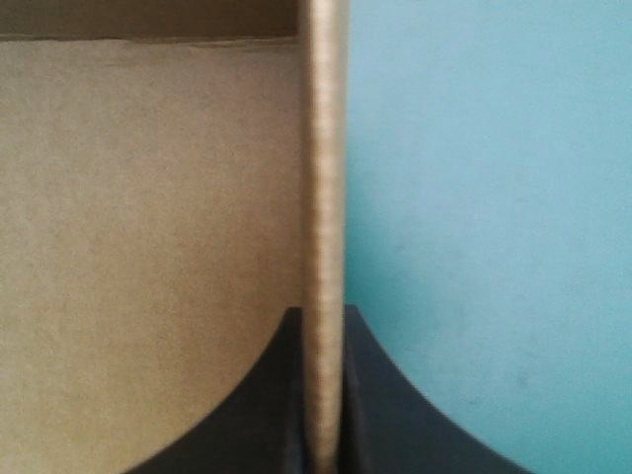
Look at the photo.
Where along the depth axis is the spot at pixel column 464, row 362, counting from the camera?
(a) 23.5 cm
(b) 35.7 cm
a

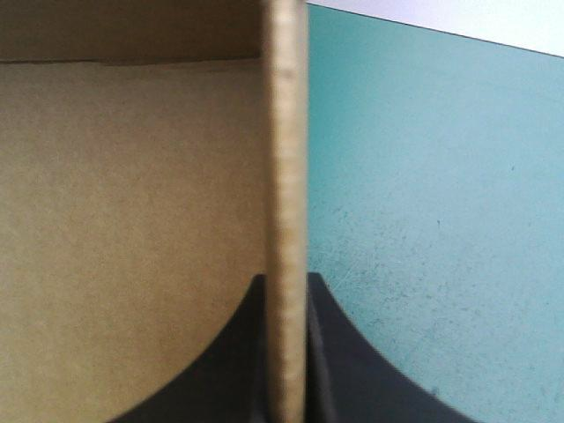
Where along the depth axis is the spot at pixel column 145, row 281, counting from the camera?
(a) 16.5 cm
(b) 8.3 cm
a

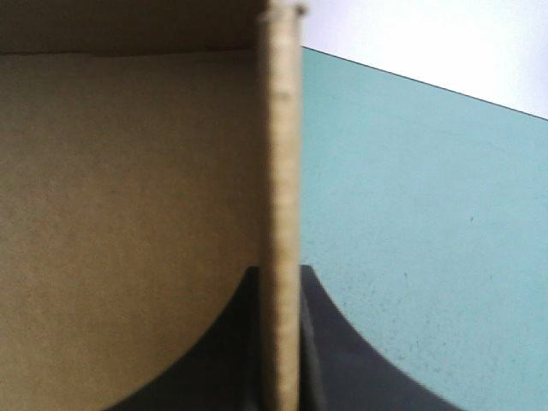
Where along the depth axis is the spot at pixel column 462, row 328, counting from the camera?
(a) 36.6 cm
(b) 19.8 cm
a

